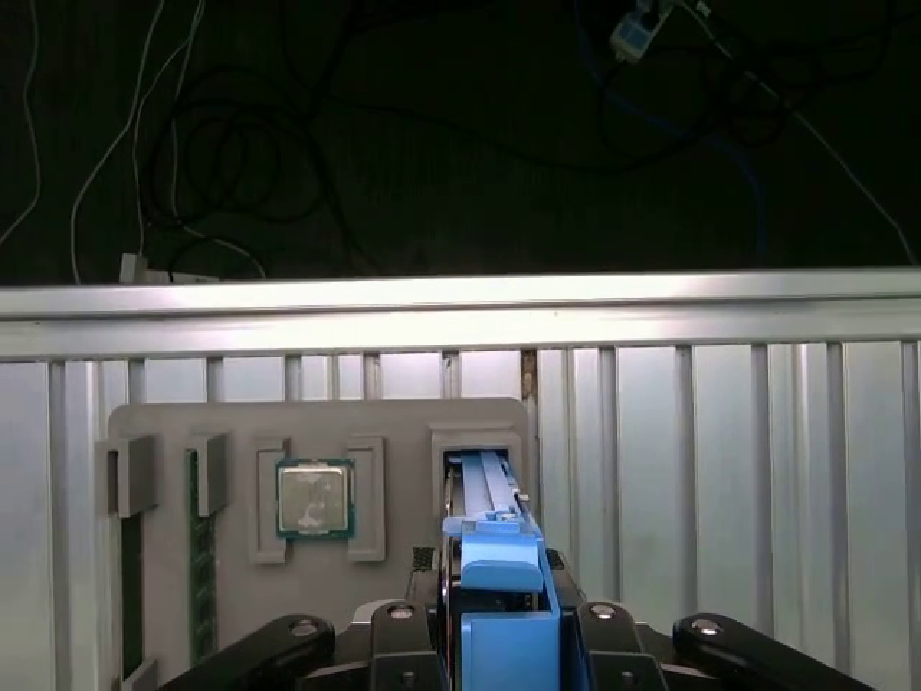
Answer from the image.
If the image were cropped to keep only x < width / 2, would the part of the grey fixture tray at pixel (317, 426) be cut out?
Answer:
no
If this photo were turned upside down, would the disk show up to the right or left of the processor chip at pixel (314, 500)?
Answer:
left
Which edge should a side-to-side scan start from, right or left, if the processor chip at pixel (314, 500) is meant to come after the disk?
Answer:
right
